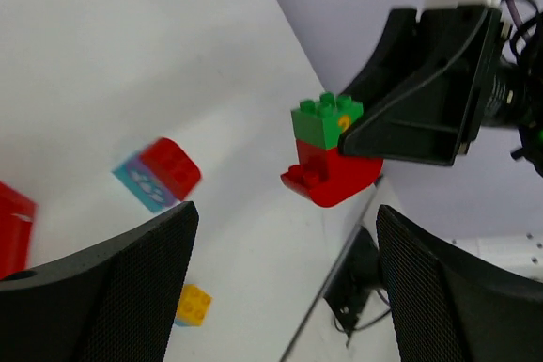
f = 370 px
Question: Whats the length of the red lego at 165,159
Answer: 5.7 cm

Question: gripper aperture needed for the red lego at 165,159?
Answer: 3.5 cm

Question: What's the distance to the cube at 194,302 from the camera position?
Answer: 37.8 cm

